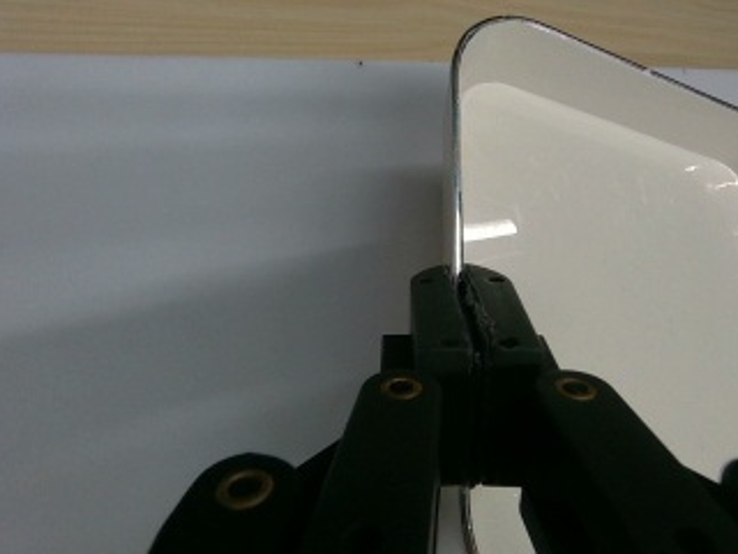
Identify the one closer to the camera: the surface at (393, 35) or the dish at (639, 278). the dish at (639, 278)
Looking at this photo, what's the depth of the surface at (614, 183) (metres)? 0.162 m
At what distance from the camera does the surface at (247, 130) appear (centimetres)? 15.5 cm
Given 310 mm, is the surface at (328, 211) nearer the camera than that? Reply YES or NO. YES
